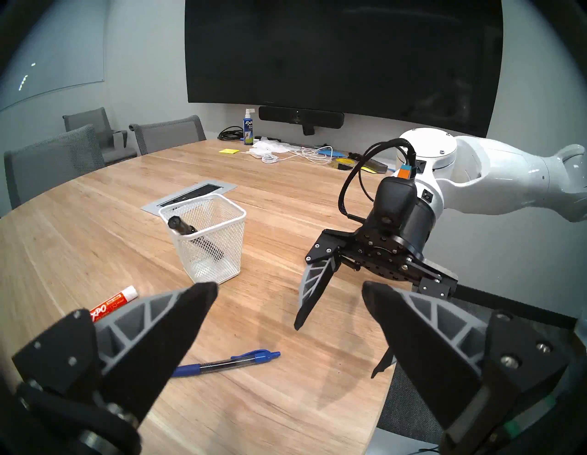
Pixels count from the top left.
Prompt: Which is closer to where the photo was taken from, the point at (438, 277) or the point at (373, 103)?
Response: the point at (438, 277)

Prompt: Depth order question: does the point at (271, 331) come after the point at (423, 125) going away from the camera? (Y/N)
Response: N

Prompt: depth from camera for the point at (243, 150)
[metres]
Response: 1.078 m

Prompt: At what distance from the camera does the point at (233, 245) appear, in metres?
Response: 0.307 m

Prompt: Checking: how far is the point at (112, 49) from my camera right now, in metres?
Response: 1.553 m

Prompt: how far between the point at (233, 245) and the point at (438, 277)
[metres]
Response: 0.243 m

